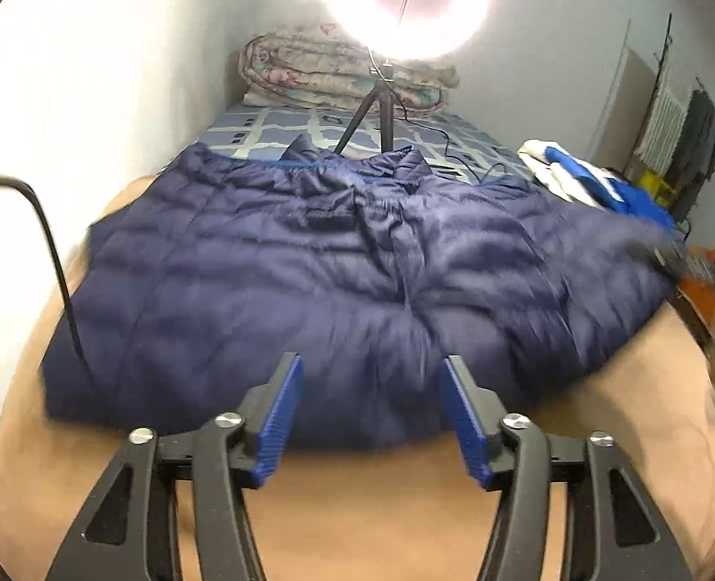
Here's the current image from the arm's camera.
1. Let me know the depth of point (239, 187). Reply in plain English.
In camera coordinates, point (239, 187) has a depth of 33.6 centimeters.
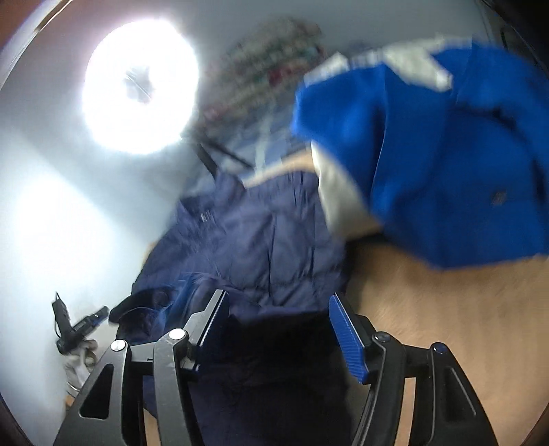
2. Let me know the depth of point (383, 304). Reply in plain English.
In camera coordinates, point (383, 304) has a depth of 17.8 centimeters.
